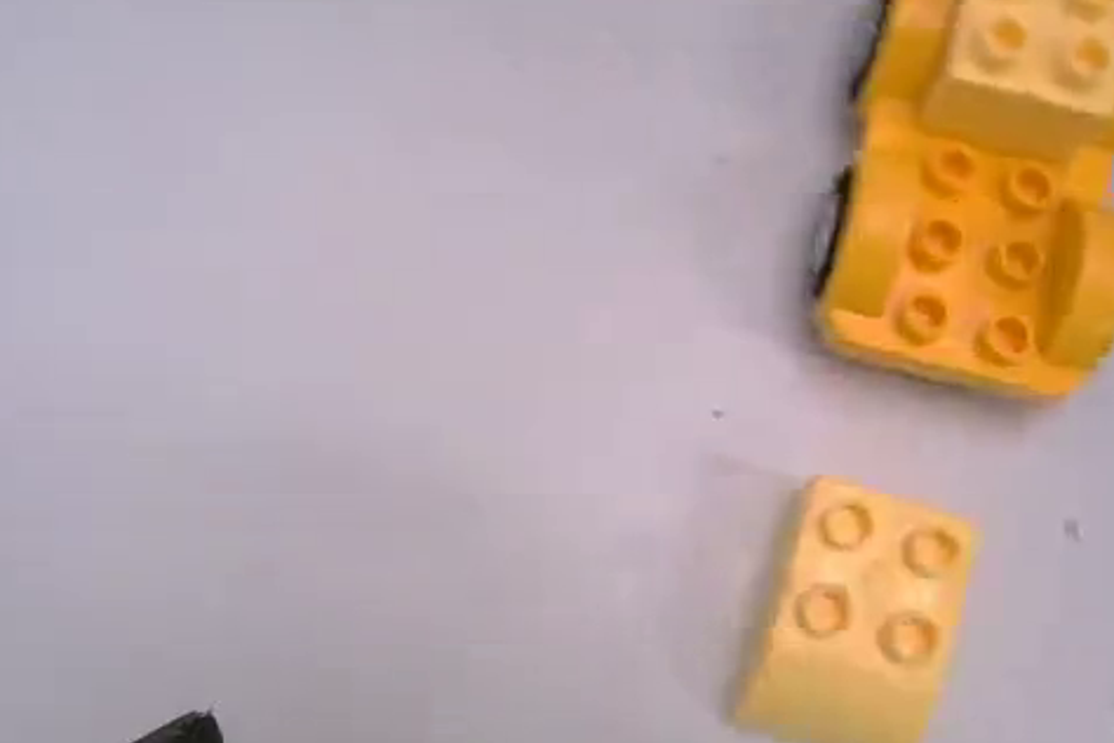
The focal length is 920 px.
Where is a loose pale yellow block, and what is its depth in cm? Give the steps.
Location: (859, 619)
Opposite edges: (766, 596), (952, 653)
Size in pixels = sqrt((952 - 766)^2 + (653 - 596)^2) = 195 px
True size ≈ 3.4 cm
Distance from the camera = focal length * true size / size in pixels = 920 * 3.4 / 195 = 16.0 cm
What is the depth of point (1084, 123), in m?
0.171
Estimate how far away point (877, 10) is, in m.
0.189
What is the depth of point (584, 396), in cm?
19.0
